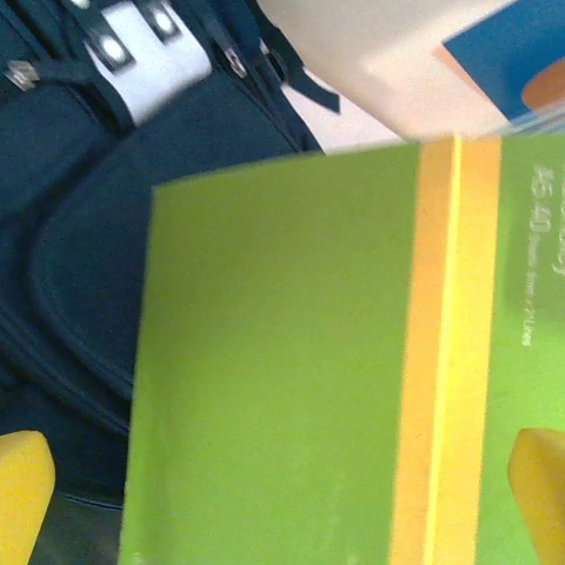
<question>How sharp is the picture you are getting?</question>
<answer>Somewhat soft and grainy</answer>
<question>How far are the fingers' ends from the green cover at 284,377?</question>
<answer>roughly 5.4 centimeters</answer>
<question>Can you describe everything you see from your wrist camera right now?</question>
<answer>A green notebook with an orange and yellow band along its spine fills much of the view, with small white print on the part at the right. Behind it on the left is a dark navy bag with zips, straps and a pale patch, and a pale surface and a blue and orange-brown item show at the top right. The yellow tips of my gripper are at the lower left and right edges.</answer>
<question>Give the horizontal offset in the image from the fingertips to the bag at 13,212.</question>
<answer>left 12.1 centimeters</answer>
